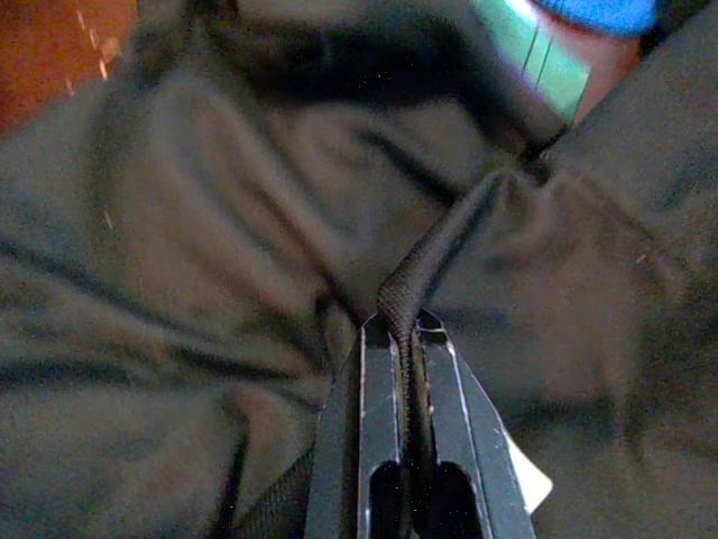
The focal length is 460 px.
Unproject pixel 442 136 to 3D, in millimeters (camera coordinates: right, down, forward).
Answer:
(21, -35, 121)

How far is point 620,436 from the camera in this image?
0.327 ft

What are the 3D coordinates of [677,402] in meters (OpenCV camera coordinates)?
(0.070, 0.030, 0.100)

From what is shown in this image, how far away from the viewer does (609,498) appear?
94 mm

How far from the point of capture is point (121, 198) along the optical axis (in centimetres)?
11.0

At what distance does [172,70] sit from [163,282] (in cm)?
6.0

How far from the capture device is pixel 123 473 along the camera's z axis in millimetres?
88

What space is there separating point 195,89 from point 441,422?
0.105m

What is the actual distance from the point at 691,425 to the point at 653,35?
178 mm

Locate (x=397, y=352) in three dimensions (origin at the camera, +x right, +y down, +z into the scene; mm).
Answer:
(6, 15, 79)

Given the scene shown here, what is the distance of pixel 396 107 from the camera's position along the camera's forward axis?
0.122m

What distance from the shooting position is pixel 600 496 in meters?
0.094

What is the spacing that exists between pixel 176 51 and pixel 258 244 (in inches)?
2.51

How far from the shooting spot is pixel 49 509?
8.5cm

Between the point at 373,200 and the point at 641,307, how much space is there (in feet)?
0.227

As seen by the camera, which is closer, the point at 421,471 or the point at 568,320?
the point at 421,471

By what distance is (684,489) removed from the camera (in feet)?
0.312

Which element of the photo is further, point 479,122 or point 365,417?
point 479,122

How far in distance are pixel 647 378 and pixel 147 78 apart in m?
0.147

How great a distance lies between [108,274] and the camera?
105 mm
